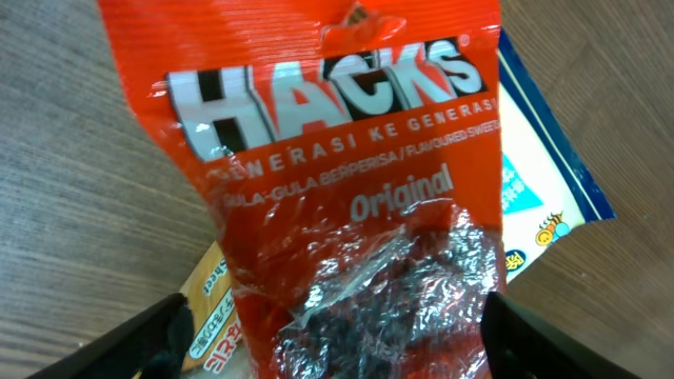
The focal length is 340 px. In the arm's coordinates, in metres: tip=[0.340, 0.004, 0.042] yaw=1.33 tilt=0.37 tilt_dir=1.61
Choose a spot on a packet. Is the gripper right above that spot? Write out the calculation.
Packet: at (321, 119)
Spot straight below the gripper: (332, 311)
Gap right in the picture ≈ -0.001 m
Gap up in the picture ≈ 0.052 m
Picture right, in the arm's axes = (cos(yaw), sin(yaw)) = (cos(1.33), sin(1.33)) = (0.238, 0.971)
Picture up, in the arm's axes = (-sin(yaw), cos(yaw)) = (-0.971, 0.238)
Move = gap right · picture right + gap up · picture up = -0.001 · (0.238, 0.971) + 0.052 · (-0.971, 0.238) = (-0.051, 0.011) m
Target = tip + move = (0.340, 0.004) + (-0.051, 0.011) = (0.289, 0.015) m
Length of the move = √((-0.051)² + 0.011²) = 0.052 m
Lined up (within 0.02 m)? 0.052 ≥ 0.02, so no
